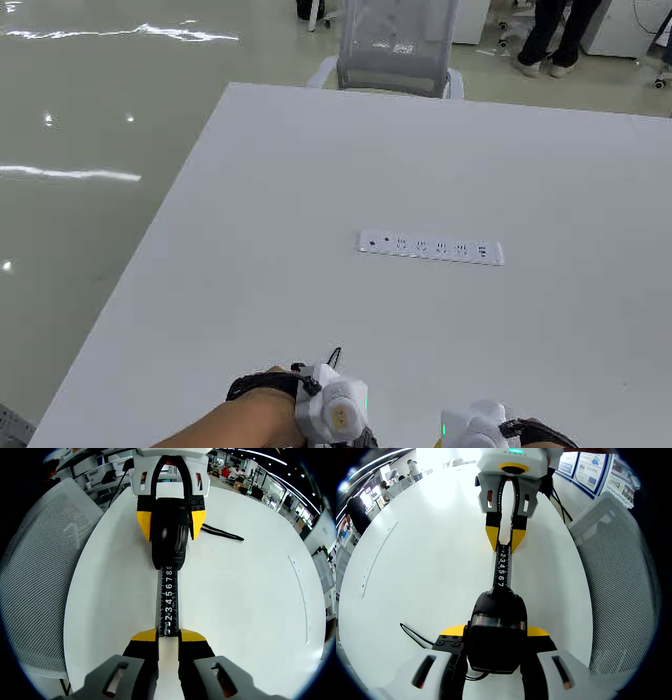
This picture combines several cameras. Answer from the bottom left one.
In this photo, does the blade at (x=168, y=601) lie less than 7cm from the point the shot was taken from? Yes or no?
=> No
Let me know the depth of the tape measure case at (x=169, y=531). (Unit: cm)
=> 11cm from the camera.
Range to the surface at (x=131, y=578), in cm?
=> 16cm, roughly.
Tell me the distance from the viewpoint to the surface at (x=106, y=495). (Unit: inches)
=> About 44in.
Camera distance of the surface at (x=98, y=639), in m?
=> 0.11m.
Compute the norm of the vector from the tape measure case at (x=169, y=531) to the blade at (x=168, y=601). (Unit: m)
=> Approximately 0.08m.
